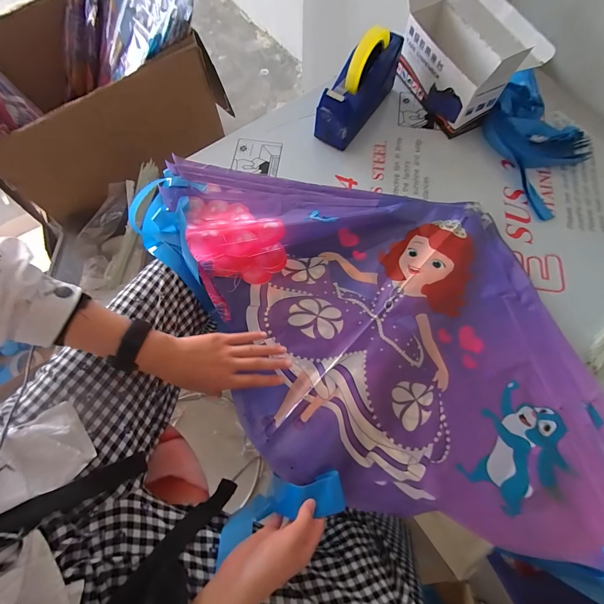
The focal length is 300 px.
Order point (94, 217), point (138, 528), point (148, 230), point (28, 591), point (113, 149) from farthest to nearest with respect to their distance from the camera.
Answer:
point (94, 217), point (113, 149), point (148, 230), point (138, 528), point (28, 591)

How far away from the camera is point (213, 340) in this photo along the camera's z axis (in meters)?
0.412

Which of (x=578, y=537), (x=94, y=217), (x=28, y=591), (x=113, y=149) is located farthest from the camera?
(x=94, y=217)

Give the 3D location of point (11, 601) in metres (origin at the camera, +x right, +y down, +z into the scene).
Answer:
(-0.226, 0.233, 0.230)

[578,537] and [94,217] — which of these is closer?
[578,537]

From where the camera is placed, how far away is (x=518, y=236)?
527mm

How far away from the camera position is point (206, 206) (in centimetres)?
53.2

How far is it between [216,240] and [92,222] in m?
0.615

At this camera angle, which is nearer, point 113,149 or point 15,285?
point 15,285

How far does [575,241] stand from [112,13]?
1.257 meters

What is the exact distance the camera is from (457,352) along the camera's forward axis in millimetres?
461

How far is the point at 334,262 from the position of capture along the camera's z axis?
0.514 meters

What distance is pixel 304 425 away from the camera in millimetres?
424

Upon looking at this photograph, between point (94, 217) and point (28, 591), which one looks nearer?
point (28, 591)

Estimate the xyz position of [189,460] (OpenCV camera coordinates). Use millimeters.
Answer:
(-169, 239, 445)

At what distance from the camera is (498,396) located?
1.460ft

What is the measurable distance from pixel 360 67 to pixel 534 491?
2.324 ft

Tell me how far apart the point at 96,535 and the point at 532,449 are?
22.16 inches

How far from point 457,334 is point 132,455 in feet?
1.605

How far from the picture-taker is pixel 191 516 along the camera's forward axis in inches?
14.52

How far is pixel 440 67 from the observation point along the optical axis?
1.763 feet

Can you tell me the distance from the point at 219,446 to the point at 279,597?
1.796 feet

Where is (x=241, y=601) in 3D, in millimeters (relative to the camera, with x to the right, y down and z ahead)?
(-58, 284, 281)
